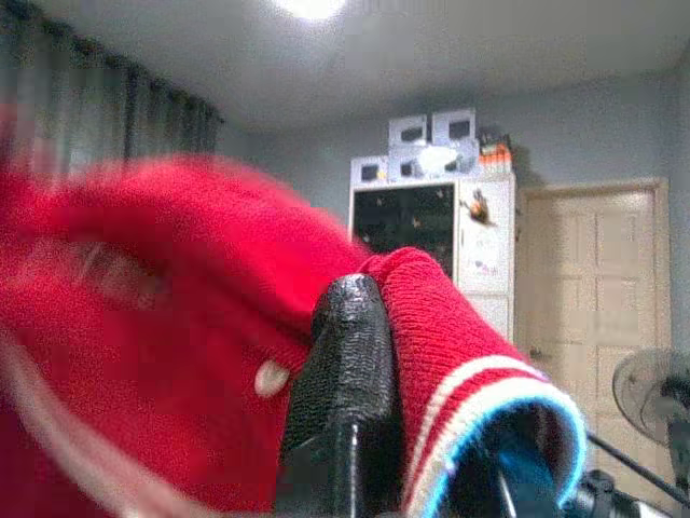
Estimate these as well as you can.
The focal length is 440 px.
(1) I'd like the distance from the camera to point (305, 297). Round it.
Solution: 9 centimeters
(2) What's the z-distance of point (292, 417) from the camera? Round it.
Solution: 6 centimeters
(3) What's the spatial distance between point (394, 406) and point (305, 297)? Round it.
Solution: 4 centimeters
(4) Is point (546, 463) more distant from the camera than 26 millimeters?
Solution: yes
